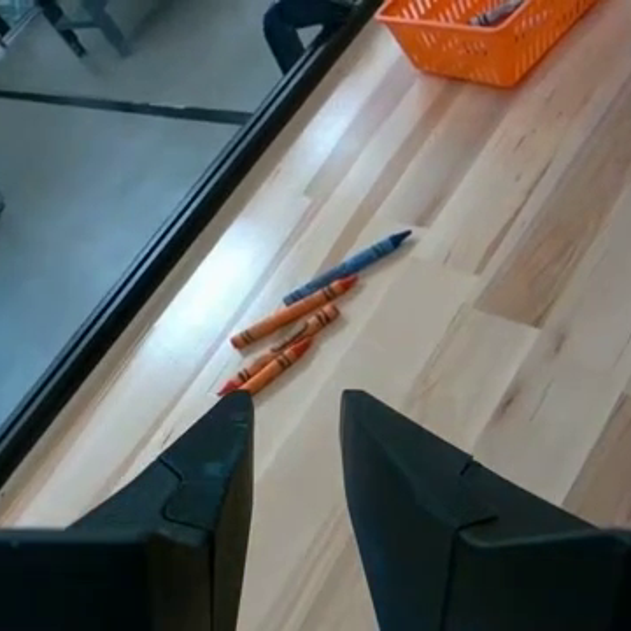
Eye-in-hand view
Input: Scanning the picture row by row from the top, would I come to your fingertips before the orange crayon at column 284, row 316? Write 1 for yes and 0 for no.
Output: 0
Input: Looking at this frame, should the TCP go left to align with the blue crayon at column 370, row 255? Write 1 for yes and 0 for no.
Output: 0
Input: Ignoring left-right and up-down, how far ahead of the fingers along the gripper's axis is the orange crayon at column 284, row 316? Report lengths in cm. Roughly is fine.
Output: 25
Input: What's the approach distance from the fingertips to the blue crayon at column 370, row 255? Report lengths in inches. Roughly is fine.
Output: 10
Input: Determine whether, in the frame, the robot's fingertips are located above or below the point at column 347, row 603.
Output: above
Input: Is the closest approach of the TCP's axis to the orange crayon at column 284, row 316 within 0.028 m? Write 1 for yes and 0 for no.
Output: 0
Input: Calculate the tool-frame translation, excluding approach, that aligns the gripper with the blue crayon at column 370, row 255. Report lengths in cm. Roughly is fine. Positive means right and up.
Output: 7, -3
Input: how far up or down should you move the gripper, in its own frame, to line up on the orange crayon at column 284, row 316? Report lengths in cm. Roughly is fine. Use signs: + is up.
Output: -7
